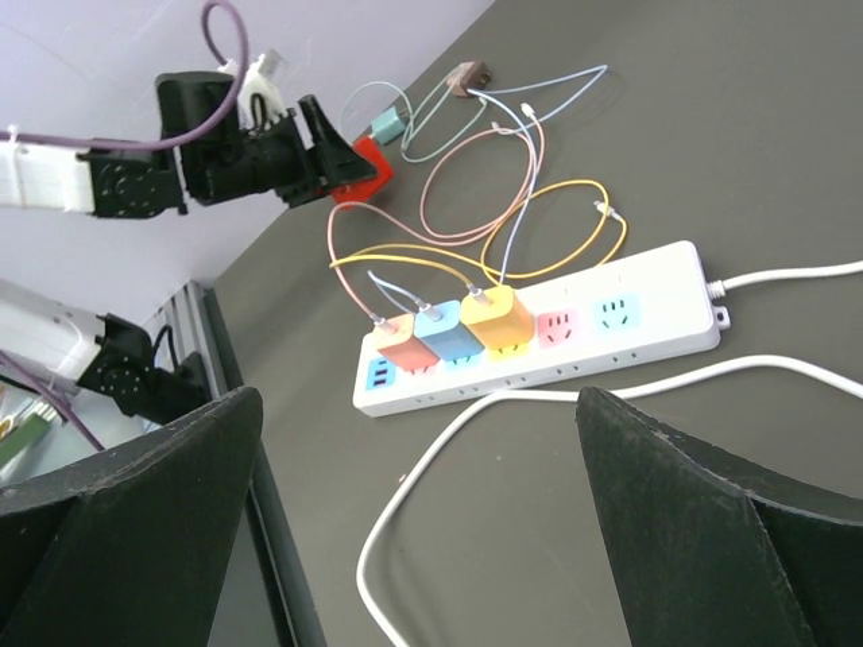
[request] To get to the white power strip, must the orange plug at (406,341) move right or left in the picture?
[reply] right
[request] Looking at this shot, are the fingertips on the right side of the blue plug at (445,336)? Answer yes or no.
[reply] No
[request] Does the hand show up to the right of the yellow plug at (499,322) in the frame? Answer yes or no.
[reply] No
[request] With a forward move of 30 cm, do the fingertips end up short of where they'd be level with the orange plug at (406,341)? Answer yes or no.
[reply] No
